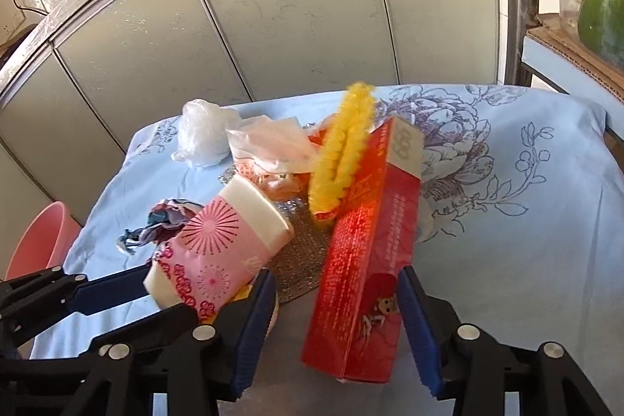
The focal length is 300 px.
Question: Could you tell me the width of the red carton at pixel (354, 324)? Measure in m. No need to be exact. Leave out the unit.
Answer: 0.04

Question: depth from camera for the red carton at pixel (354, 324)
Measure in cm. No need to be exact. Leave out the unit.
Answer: 11

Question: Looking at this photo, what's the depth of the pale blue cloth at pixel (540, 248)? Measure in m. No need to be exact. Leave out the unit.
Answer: 0.15

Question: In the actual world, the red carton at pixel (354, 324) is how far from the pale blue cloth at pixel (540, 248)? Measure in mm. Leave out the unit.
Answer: 119

